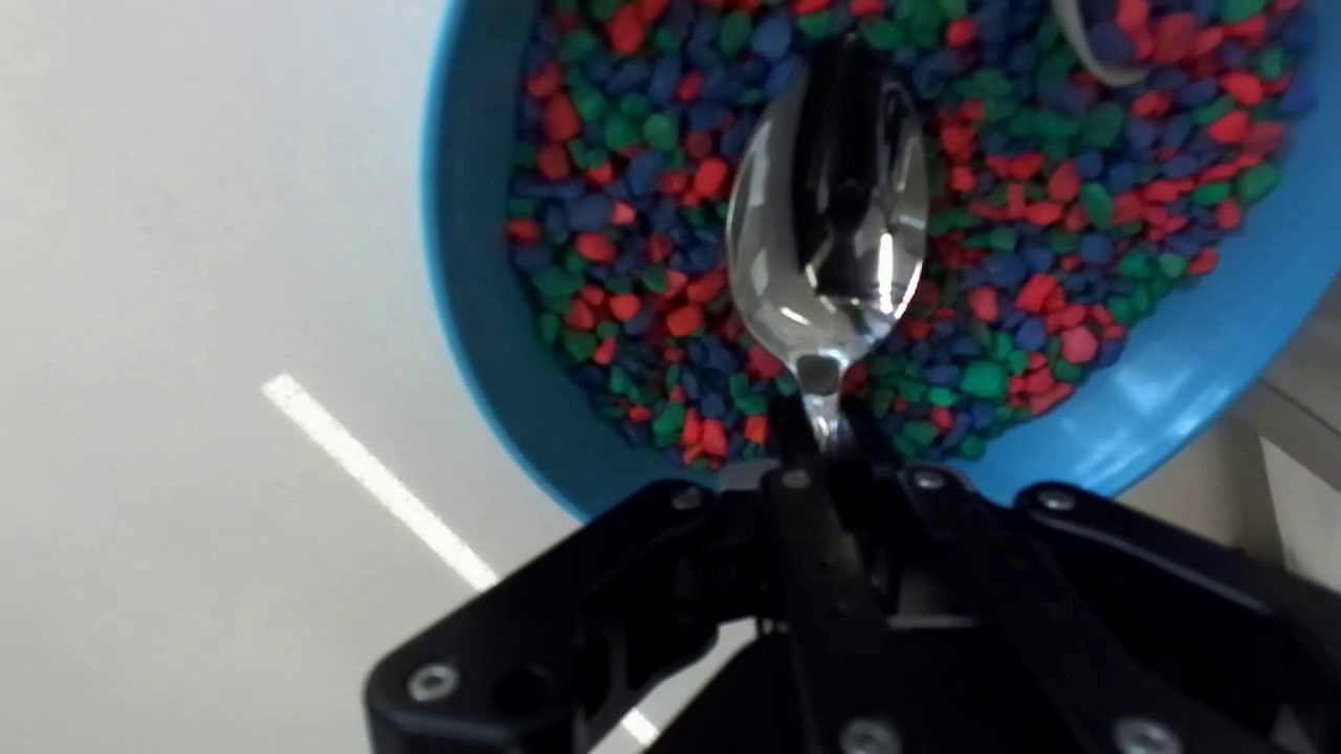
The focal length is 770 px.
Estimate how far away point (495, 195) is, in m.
0.13
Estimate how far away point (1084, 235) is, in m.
0.17
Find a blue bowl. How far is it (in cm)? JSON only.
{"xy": [1212, 336], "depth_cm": 16.7}
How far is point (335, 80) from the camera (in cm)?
16.3
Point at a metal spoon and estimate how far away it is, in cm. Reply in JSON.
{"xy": [831, 195], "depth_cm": 14.6}
